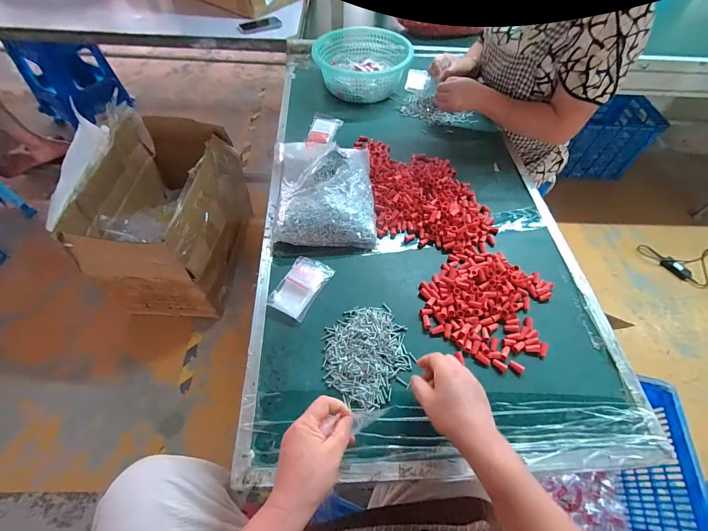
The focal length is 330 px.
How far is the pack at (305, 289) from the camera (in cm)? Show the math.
Edges: (319, 261), (283, 313)
Real span ~ 11.4 cm
Apparent span = sqrt((319 - 283)**2 + (313 - 261)**2) = 63 px
Depth = focal length * real span / apparent span = 330 * 11.4 / 63 = 59.7 cm
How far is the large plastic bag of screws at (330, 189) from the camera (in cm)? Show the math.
Edges: (324, 144), (324, 247)
Real span ~ 21.8 cm
Apparent span = 247 - 144 = 103 px
Depth = focal length * real span / apparent span = 330 * 21.8 / 103 = 69.8 cm
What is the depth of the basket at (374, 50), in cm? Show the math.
Edges: (311, 55), (413, 55)
Real span ~ 30.3 cm
Apparent span = 413 - 311 = 102 px
Depth = focal length * real span / apparent span = 330 * 30.3 / 102 = 98.0 cm
